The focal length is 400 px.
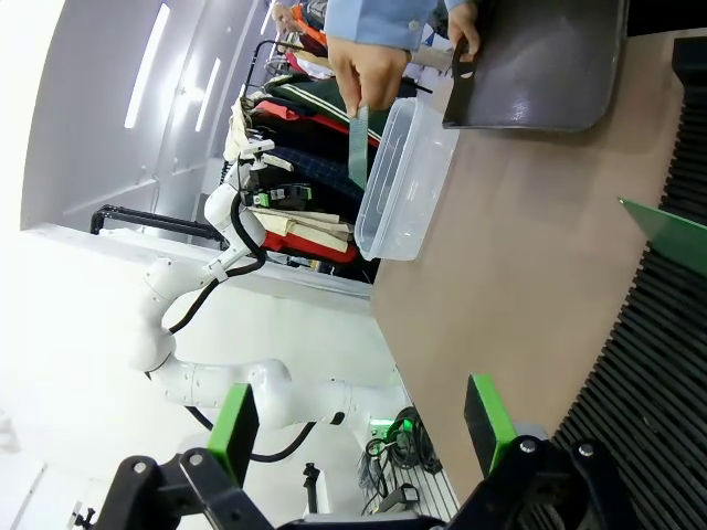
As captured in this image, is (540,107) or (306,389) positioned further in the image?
(306,389)

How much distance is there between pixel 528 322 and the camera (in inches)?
16.51

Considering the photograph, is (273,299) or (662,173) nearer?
(662,173)

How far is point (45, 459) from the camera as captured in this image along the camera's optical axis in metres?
2.17

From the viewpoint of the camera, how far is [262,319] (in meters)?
2.00

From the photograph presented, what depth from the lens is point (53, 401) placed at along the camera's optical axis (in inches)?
78.70

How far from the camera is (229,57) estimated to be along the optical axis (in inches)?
208.50

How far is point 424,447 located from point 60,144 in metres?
2.49

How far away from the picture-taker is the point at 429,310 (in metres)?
0.69

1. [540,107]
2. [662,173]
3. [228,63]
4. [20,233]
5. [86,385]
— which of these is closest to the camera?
[662,173]

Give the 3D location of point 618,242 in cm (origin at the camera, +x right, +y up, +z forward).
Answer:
(24.3, 2.9, 30.9)

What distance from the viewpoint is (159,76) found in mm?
3110

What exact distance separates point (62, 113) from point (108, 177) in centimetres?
104.2

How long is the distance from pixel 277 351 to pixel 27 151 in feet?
5.84

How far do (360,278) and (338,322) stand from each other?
0.55 m

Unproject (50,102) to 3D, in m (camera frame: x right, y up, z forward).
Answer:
(-1.673, 0.944, 1.580)

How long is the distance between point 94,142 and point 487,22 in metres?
2.77

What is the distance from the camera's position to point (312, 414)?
0.93 meters

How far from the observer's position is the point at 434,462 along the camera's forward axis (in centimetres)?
76.6

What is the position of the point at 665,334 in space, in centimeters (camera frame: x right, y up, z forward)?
(22.5, -4.4, 22.2)

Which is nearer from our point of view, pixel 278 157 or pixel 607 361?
pixel 607 361

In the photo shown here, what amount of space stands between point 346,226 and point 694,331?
189.6cm

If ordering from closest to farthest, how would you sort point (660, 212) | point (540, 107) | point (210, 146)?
point (660, 212) < point (540, 107) < point (210, 146)
